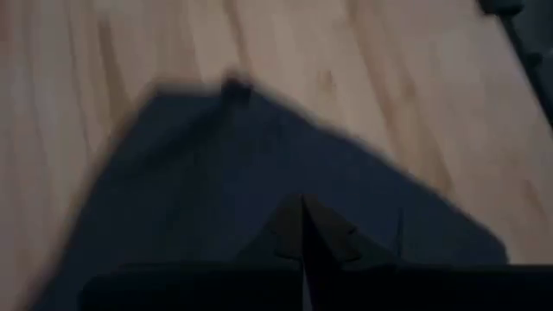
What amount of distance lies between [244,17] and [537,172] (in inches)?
15.32

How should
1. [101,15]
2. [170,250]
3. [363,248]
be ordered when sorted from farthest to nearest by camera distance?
1. [101,15]
2. [170,250]
3. [363,248]

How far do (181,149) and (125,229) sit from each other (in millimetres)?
90

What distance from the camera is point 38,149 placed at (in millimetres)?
271

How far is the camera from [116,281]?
35mm

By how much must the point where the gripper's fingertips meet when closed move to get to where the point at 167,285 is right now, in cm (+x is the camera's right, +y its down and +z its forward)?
(-2.4, -0.3, -7.4)

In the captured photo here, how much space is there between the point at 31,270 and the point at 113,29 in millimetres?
256

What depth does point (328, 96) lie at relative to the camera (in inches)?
12.56

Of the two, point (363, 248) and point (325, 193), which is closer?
point (363, 248)

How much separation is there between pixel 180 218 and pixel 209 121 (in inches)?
4.03

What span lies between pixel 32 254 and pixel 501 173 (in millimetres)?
484

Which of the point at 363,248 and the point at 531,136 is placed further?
the point at 531,136

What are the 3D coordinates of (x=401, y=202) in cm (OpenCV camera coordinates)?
(13.0, 4.7, 29.5)

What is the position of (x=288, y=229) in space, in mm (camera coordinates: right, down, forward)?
(2, 19, 74)

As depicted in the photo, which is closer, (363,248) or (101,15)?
(363,248)

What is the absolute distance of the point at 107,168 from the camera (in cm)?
27.3

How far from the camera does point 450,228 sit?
0.960 ft

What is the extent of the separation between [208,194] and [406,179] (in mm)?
209

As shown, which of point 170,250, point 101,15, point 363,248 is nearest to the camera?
point 363,248

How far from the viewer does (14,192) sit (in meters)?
0.259

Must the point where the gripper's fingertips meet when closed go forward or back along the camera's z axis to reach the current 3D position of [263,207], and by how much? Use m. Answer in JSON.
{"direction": "forward", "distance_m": 0.167}

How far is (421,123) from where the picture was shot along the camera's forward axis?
1.057 feet

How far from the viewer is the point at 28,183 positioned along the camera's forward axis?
10.32 inches

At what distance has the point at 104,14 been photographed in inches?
12.46

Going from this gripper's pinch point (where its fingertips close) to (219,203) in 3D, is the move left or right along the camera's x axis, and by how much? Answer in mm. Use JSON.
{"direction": "left", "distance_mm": 68}

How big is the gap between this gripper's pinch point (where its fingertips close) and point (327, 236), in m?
0.039

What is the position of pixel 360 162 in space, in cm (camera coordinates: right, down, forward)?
(8.8, 0.5, 30.2)
